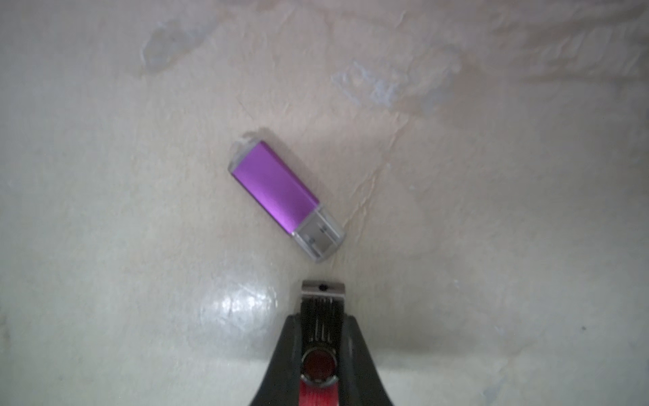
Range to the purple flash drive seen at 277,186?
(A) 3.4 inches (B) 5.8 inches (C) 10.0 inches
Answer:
(A)
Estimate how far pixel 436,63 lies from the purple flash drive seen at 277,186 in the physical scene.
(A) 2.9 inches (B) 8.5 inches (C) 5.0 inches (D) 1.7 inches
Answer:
(A)
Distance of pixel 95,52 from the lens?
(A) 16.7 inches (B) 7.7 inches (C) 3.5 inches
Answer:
(C)
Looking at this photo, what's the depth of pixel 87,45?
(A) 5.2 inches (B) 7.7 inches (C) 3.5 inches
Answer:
(C)
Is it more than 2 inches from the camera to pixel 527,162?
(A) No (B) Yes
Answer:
(B)
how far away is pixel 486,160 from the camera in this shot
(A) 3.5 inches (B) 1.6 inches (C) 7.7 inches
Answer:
(A)
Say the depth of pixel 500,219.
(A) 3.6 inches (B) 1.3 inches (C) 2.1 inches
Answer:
(A)
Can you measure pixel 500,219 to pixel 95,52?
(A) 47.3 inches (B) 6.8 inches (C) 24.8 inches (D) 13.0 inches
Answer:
(B)
